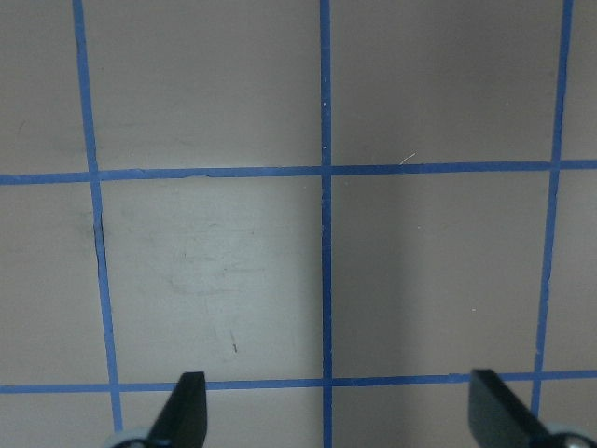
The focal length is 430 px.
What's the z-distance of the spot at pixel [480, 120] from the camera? The spot at pixel [480, 120] appears at a camera distance of 17 inches.
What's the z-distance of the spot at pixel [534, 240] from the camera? The spot at pixel [534, 240] appears at a camera distance of 18 inches.
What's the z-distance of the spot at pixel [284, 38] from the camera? The spot at pixel [284, 38] appears at a camera distance of 17 inches.
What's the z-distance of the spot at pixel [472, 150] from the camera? The spot at pixel [472, 150] appears at a camera distance of 18 inches.
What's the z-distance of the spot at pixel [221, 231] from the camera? The spot at pixel [221, 231] appears at a camera distance of 18 inches.
